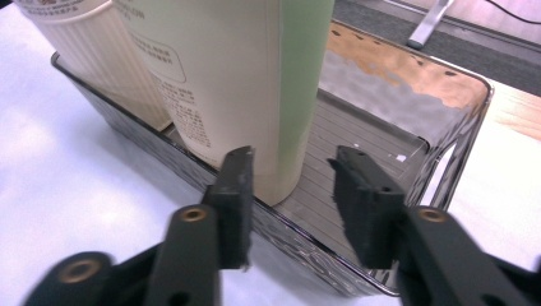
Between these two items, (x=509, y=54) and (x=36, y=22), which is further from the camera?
(x=509, y=54)

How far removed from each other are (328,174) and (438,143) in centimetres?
8.9

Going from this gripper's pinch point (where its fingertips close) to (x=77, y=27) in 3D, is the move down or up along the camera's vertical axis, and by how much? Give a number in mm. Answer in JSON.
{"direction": "up", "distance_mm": 78}

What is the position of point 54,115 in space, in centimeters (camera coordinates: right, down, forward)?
(-20.6, -3.7, 26.3)

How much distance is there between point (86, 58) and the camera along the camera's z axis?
167 millimetres

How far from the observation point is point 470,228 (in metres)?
0.204

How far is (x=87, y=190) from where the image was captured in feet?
0.735

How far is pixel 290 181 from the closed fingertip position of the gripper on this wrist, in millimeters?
87

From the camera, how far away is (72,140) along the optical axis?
249mm

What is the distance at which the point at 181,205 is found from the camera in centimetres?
21.6

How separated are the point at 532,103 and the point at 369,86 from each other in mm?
194

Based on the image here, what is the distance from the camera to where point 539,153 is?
23.5 cm

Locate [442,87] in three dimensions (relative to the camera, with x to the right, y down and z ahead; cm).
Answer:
(12.5, -4.8, 19.9)

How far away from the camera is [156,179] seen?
228 mm

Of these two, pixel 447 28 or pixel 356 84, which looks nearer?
pixel 356 84

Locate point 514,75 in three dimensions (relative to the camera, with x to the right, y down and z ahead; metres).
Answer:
(1.015, -0.322, 1.137)

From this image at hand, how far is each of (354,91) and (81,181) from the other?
0.247 meters

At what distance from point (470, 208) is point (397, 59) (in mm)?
128

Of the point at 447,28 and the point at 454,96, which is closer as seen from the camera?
the point at 454,96

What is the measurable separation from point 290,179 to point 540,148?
224 mm

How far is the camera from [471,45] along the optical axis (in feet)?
4.022

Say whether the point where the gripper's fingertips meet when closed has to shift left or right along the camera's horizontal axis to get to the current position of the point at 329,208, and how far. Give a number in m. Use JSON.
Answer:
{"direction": "right", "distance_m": 0.037}

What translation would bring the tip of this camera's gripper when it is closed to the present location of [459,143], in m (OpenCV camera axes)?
(0.106, -0.014, 0.053)

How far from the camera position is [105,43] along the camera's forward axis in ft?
0.546

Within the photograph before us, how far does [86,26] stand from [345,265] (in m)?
0.184

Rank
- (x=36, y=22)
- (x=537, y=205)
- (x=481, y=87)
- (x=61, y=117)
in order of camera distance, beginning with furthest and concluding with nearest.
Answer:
1. (x=61, y=117)
2. (x=537, y=205)
3. (x=481, y=87)
4. (x=36, y=22)

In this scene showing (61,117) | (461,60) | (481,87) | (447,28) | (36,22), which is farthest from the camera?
(447,28)
